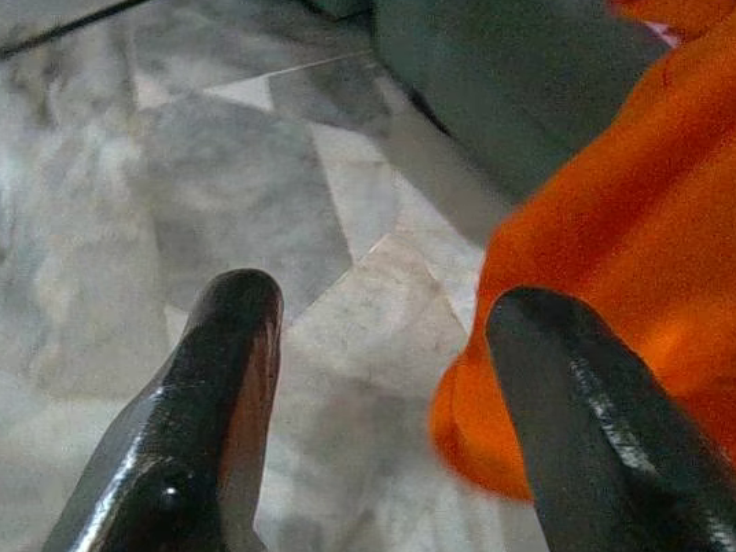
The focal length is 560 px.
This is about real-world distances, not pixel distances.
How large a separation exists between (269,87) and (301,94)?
0.061 m

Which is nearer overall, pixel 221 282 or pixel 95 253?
pixel 221 282

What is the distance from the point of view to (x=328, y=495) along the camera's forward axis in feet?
2.389

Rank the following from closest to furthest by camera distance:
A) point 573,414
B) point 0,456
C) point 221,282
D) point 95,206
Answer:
point 573,414 < point 221,282 < point 0,456 < point 95,206

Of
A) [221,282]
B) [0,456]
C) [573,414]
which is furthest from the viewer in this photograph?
[0,456]

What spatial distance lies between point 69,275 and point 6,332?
0.115 metres

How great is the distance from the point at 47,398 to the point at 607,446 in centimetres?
82.5

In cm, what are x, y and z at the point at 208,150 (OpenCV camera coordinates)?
(-27.9, -21.9, 96.9)

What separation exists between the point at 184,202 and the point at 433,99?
1.543 ft

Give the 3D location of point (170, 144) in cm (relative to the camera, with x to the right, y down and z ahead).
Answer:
(-34.3, -22.8, 96.2)

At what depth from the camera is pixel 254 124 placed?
3.331 feet

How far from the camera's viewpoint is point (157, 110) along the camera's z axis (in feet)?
3.269

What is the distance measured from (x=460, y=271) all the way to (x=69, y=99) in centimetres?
75.3

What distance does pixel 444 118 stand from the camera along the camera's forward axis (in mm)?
1014

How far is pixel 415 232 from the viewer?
96.3 cm

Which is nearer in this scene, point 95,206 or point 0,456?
point 0,456

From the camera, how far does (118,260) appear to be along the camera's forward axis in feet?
2.767

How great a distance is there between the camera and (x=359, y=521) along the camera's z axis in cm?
72.1

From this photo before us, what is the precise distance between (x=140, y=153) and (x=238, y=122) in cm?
17.9

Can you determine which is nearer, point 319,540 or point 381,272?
point 319,540

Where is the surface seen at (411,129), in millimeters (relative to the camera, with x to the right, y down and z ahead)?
(82, -281, 1079)

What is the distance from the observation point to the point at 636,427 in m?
0.063

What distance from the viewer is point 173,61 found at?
1064 mm
